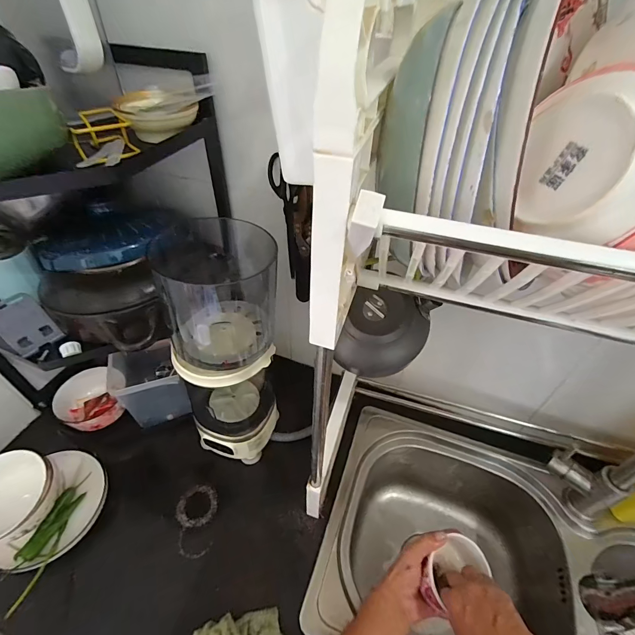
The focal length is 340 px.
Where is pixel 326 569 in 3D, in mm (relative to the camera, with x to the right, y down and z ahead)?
(13, 383, 511)

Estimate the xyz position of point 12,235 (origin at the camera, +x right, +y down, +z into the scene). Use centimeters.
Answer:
(-46.2, -12.4, 50.9)

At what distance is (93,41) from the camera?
1.219 ft

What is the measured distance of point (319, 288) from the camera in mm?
223

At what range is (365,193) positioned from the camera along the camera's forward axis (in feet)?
0.587

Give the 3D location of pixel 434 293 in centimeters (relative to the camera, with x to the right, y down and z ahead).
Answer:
(10.0, -2.1, 29.0)

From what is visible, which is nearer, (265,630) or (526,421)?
(265,630)

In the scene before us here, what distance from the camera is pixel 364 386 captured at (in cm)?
70.8

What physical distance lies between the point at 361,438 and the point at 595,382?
43.3cm

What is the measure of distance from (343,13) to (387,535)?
32.82 inches

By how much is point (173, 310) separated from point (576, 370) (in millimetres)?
695

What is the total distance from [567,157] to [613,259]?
0.200 ft

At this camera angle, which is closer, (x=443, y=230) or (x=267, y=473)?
(x=443, y=230)

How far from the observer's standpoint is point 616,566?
24.02 inches

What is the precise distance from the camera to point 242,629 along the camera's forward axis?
43.9 cm

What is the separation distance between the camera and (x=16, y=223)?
479 millimetres

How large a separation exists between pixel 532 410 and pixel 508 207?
1.923ft

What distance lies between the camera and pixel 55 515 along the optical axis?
542mm

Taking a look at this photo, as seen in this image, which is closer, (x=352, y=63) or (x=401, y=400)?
(x=352, y=63)

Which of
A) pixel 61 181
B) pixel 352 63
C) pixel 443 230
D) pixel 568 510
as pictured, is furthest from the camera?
pixel 568 510

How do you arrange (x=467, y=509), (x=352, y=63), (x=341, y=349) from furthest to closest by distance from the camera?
(x=467, y=509) → (x=341, y=349) → (x=352, y=63)

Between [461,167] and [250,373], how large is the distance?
36.9cm

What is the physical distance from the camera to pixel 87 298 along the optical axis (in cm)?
45.2
